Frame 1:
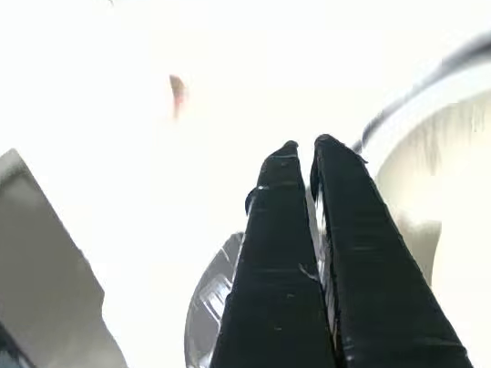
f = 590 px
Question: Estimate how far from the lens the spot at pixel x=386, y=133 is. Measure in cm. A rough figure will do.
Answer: Around 36 centimetres

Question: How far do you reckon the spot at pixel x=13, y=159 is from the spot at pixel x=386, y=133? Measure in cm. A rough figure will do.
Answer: Around 48 centimetres

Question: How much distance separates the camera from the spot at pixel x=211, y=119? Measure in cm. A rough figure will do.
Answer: Around 61 centimetres

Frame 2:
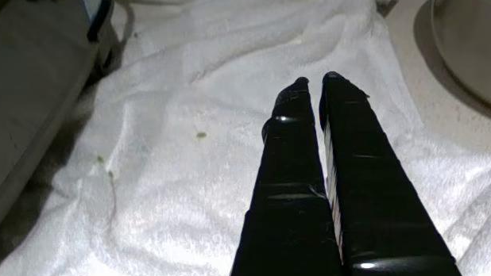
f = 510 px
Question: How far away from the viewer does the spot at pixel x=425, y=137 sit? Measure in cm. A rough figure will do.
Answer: Around 37 centimetres

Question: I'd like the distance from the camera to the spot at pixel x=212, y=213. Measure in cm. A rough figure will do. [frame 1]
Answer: Around 56 centimetres

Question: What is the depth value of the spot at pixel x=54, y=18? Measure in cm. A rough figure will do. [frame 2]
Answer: Around 37 centimetres

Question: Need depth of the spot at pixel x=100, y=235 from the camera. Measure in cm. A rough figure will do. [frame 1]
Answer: Around 59 centimetres

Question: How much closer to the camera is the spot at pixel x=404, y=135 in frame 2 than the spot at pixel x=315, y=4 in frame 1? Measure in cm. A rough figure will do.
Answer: 25 centimetres

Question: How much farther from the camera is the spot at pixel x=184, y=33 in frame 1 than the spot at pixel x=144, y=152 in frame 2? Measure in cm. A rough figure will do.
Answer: 27 centimetres

